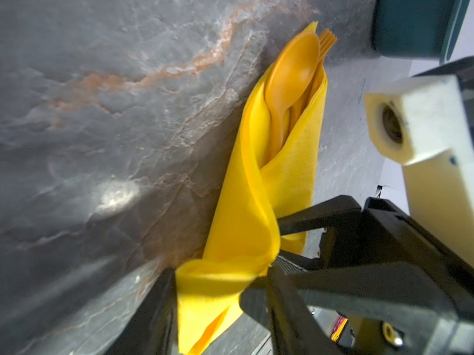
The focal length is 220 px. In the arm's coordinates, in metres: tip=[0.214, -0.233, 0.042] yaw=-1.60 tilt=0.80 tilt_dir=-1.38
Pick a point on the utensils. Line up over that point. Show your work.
Utensils: pixel (291, 70)
Where the gripper would land: (194, 264)
Gap right in the picture: about 0.078 m
Gap up in the picture: about 0.081 m
Picture right, in the arm's axes = (cos(yaw), sin(yaw)) = (cos(-1.60), sin(-1.60)) = (-0.029, -1.000)
Picture up, in the arm's axes = (-sin(yaw), cos(yaw)) = (1.000, -0.029)
Move = gap right * picture right + gap up * picture up = 0.078 * (-0.029, -1.000) + 0.081 * (1.000, -0.029) = (0.079, -0.080) m
New position = tip + move = (0.214, -0.233) + (0.079, -0.080) = (0.293, -0.313) m
Distance to move = sqrt(0.079^2 + (-0.080)^2) = 0.112 m
Lined up already (within 0.02 m)? 0.112 >= 0.02, so no
